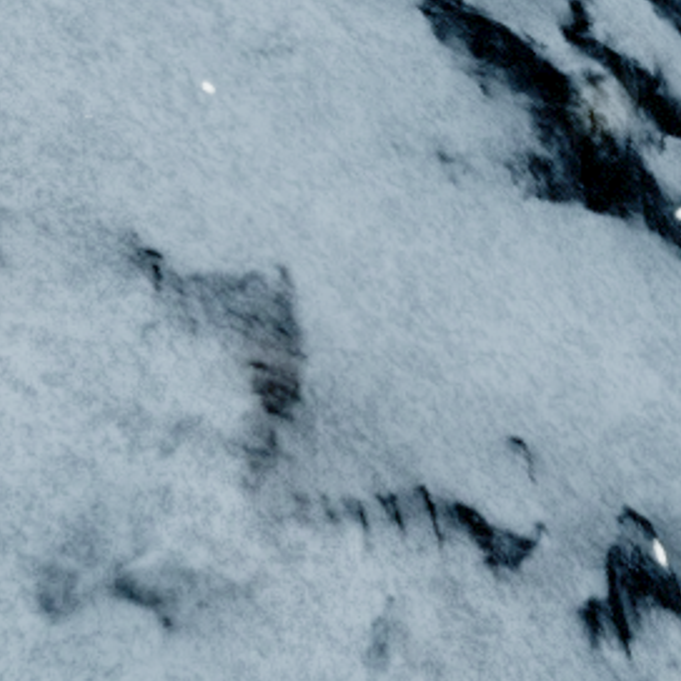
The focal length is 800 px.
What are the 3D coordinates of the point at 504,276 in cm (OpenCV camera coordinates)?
(91, -36, 431)

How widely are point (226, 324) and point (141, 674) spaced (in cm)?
127

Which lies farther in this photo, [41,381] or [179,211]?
[179,211]

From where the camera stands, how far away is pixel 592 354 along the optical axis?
4.33 meters

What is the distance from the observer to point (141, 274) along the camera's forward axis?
3345 mm

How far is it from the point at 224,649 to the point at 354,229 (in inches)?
77.5

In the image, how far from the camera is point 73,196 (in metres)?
3.39

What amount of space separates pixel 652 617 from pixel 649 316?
180 centimetres

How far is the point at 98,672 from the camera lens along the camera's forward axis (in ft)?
8.87

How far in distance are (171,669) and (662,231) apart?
3797mm

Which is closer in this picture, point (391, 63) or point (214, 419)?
point (214, 419)

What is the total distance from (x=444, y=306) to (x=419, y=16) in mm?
2036

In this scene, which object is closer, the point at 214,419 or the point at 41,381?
the point at 41,381

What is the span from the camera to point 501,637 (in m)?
3.22

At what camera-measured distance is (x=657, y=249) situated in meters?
4.89

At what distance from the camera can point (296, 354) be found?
349 centimetres

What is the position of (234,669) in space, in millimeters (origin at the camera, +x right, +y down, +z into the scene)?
(-310, 1022, 2832)

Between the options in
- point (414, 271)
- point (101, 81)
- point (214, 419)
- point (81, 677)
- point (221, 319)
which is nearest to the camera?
point (81, 677)

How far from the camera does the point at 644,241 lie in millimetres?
4873

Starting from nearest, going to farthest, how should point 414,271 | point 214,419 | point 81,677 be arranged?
point 81,677
point 214,419
point 414,271

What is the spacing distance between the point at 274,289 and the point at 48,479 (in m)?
1.19

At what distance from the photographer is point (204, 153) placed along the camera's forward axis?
12.5 ft

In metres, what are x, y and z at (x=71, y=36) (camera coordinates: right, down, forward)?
(-1.23, -1.43, 3.77)
